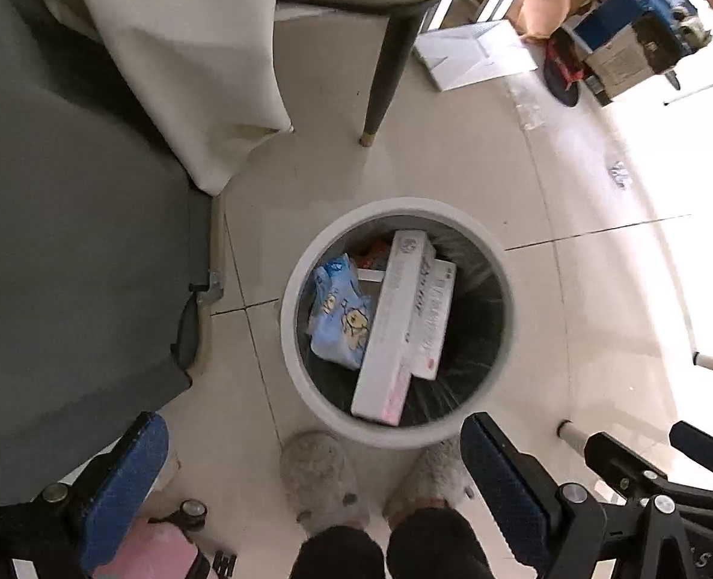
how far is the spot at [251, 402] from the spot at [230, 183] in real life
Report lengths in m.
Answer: 0.366 m
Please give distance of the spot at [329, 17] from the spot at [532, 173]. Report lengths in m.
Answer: 0.487 m
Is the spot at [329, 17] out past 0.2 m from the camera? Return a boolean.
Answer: true
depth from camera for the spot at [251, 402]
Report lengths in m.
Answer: 0.578 m
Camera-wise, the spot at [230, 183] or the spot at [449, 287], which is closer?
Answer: the spot at [449, 287]
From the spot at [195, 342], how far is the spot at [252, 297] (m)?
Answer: 0.117 m
